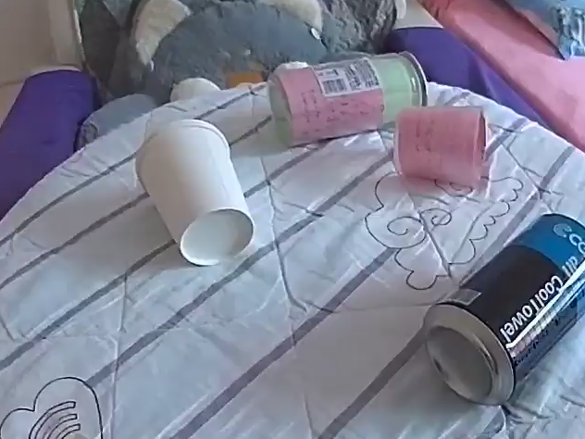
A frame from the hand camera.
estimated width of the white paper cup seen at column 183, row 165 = 6.0 cm
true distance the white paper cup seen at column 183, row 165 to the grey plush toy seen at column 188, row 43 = 71.1 cm
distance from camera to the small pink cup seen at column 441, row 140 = 39.8 cm
